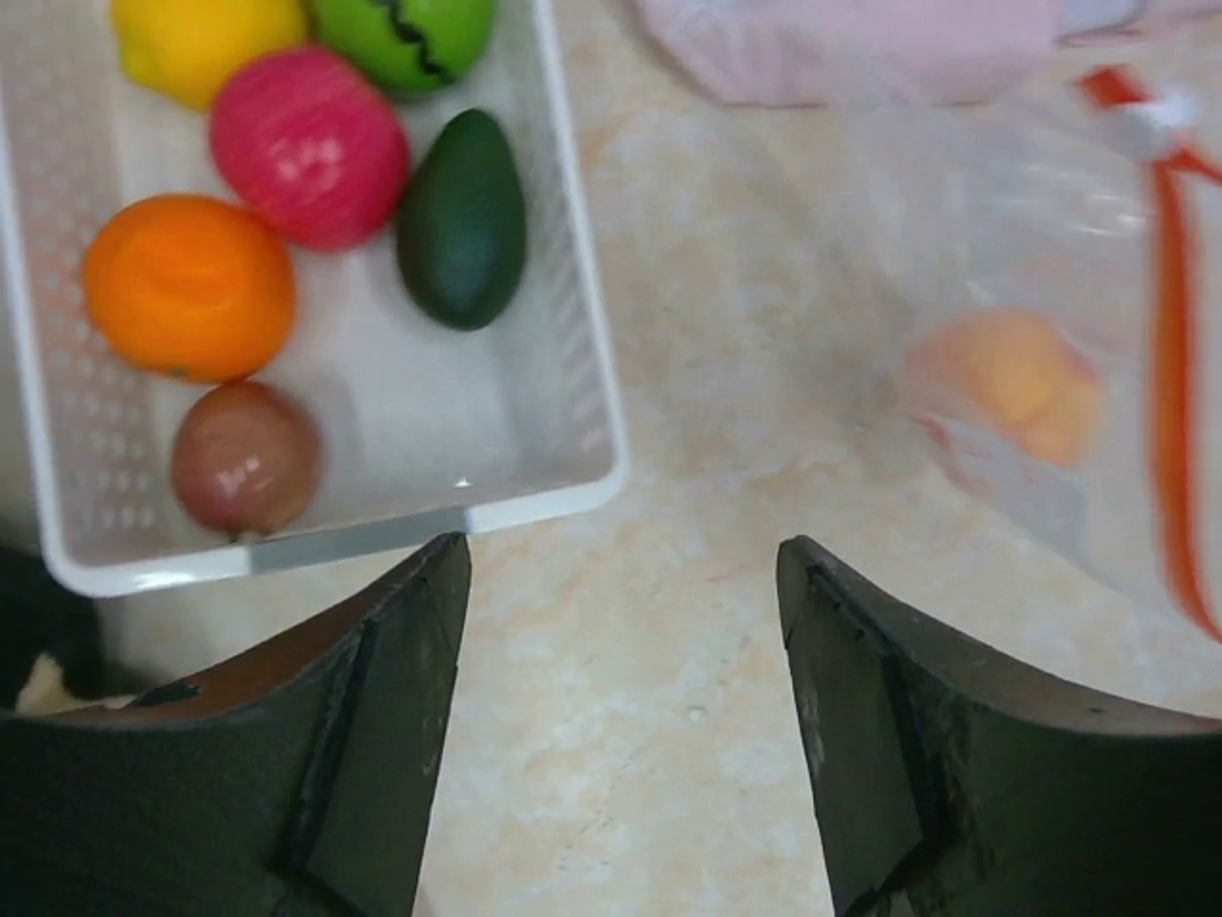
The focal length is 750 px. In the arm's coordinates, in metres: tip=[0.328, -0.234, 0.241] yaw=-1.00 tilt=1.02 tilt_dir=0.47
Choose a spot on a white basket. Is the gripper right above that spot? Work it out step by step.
White basket: at (455, 430)
Where the gripper would land: (561, 562)
Gap right in the image ≈ -0.052 m
Gap up in the image ≈ 0.063 m
Image right, in the arm's axes = (cos(yaw), sin(yaw)) = (cos(-1.00), sin(-1.00)) = (0.540, -0.841)
Image up, in the arm's axes = (-sin(yaw), cos(yaw)) = (0.841, 0.540)
Move = gap right · image right + gap up · image up = -0.052 · (0.540, -0.841) + 0.063 · (0.841, 0.540) = (0.025, 0.078) m
Goal = tip + move = (0.328, -0.234) + (0.025, 0.078) = (0.353, -0.156) m
Length of the move = √(0.025² + 0.078²) = 0.082 m
Lined up (within 0.02 m)? 0.082 ≥ 0.02, so no
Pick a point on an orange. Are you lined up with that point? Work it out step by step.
Orange: at (188, 276)
Where the gripper would land: (561, 562)
Gap right in the image ≈ -0.148 m
Gap up in the image ≈ 0.107 m
Image right, in the arm's axes = (cos(yaw), sin(yaw)) = (cos(-1.00), sin(-1.00)) = (0.540, -0.841)
Image up, in the arm's axes = (-sin(yaw), cos(yaw)) = (0.841, 0.540)
Move = gap right · image right + gap up · image up = -0.148 · (0.540, -0.841) + 0.107 · (0.841, 0.540) = (0.010, 0.182) m
Goal = tip + move = (0.328, -0.234) + (0.010, 0.182) = (0.338, -0.052) m
Length of the move = √(0.010² + 0.182²) = 0.182 m
Lined up (within 0.02 m)? 0.182 ≥ 0.02, so no
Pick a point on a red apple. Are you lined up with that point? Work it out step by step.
Red apple: at (308, 142)
Where the gripper would land: (561, 562)
Gap right in the image ≈ -0.106 m
Gap up in the image ≈ 0.163 m
Image right, in the arm's axes = (cos(yaw), sin(yaw)) = (cos(-1.00), sin(-1.00)) = (0.540, -0.841)
Image up, in the arm's axes = (-sin(yaw), cos(yaw)) = (0.841, 0.540)
Move = gap right · image right + gap up · image up = -0.106 · (0.540, -0.841) + 0.163 · (0.841, 0.540) = (0.080, 0.177) m
Goal = tip + move = (0.328, -0.234) + (0.080, 0.177) = (0.408, -0.057) m
Length of the move = √(0.080² + 0.177²) = 0.194 m
Lined up (within 0.02 m)? 0.194 ≥ 0.02, so no
